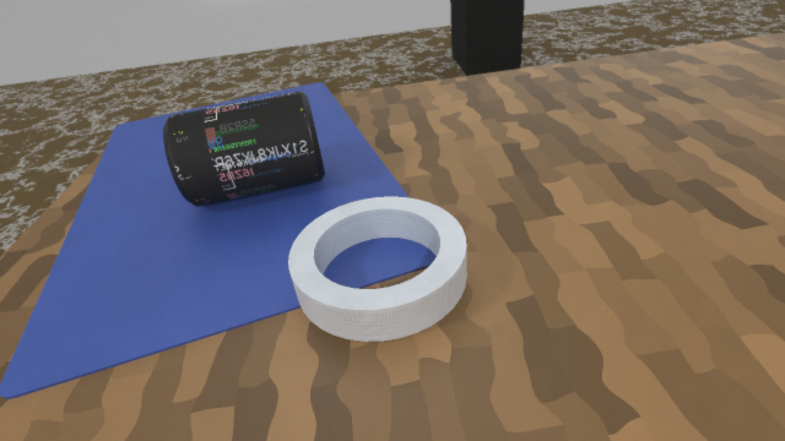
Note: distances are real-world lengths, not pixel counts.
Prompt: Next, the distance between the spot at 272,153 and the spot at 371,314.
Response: approx. 16.8 centimeters

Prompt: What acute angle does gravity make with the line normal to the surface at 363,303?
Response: approx. 1°

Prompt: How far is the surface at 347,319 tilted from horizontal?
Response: approx. 90°

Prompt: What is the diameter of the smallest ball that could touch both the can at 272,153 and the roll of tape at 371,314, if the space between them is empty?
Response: approx. 6.0 centimeters

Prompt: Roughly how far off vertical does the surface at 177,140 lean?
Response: approx. 49°

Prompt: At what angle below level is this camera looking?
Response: approx. 35°

